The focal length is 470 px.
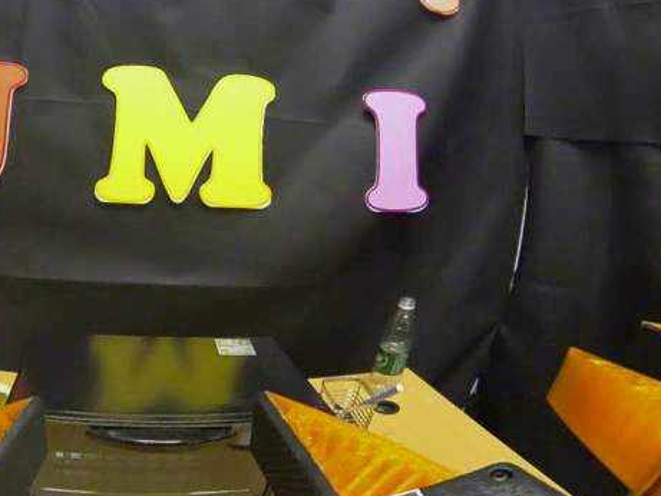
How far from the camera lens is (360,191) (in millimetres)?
923

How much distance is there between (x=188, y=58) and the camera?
0.732m

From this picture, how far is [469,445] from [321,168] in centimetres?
62.2

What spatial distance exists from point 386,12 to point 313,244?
23.01 inches

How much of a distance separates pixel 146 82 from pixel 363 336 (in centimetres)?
72.2

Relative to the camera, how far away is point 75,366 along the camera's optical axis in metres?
0.396

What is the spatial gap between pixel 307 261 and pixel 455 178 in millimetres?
380

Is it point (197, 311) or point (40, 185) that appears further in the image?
point (197, 311)

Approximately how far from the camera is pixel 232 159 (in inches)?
31.71

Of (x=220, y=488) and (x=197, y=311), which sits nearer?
(x=220, y=488)

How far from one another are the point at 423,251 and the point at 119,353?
684mm

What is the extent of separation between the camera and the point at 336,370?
96.1 centimetres

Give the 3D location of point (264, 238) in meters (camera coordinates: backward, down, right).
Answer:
(-0.854, -0.020, -0.123)

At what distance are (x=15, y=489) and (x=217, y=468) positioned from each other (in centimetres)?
34.3

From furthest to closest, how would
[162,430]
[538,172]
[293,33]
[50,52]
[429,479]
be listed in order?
[538,172], [293,33], [50,52], [162,430], [429,479]

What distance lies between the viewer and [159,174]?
0.753 metres

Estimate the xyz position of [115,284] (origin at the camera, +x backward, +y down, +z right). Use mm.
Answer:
(-740, 79, -374)

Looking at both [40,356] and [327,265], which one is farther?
[327,265]

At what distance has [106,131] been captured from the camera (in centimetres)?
69.3

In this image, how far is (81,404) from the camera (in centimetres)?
33.5

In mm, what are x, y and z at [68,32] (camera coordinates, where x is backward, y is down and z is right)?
(-622, -438, -433)

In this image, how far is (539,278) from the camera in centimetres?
97.4

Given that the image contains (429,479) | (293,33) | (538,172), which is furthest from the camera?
(538,172)
